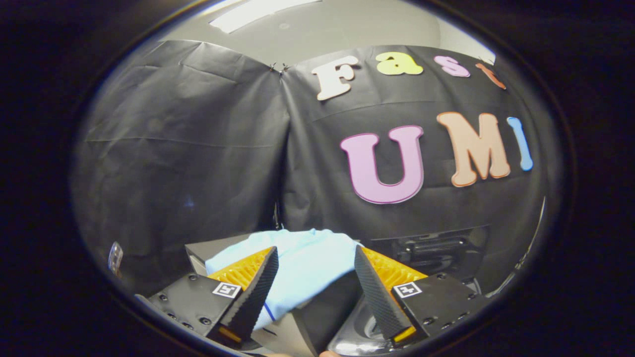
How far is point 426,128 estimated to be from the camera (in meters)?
0.44

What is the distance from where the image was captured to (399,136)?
487 millimetres

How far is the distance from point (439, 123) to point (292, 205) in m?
0.68

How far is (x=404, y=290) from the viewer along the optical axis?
0.06 m

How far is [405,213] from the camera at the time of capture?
0.51 metres

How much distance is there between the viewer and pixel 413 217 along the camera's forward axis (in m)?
0.50

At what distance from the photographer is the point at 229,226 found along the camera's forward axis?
1.527ft

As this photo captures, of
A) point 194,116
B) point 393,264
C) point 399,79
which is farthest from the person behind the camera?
point 399,79

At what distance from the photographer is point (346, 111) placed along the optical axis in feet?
1.93

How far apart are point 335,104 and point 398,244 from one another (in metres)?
0.64

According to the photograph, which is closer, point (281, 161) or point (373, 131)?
point (373, 131)

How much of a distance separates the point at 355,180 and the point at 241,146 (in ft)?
1.43

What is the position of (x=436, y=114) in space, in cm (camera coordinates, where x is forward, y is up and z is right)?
(41.6, 28.9, 40.7)

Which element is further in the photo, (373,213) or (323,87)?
(323,87)

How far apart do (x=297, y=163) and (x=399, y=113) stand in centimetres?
46.7

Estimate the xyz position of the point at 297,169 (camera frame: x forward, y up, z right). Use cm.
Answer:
(67.8, 7.4, -9.9)

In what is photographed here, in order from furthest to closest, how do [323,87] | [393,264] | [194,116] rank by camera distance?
1. [323,87]
2. [194,116]
3. [393,264]

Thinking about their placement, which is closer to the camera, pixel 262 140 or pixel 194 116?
pixel 194 116

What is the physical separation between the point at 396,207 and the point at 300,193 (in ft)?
1.26

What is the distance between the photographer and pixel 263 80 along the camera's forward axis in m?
0.61

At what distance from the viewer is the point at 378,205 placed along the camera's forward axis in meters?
0.56

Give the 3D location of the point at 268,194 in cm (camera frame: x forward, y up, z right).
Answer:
(60.1, -4.2, -20.5)

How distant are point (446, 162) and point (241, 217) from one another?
28.74 inches
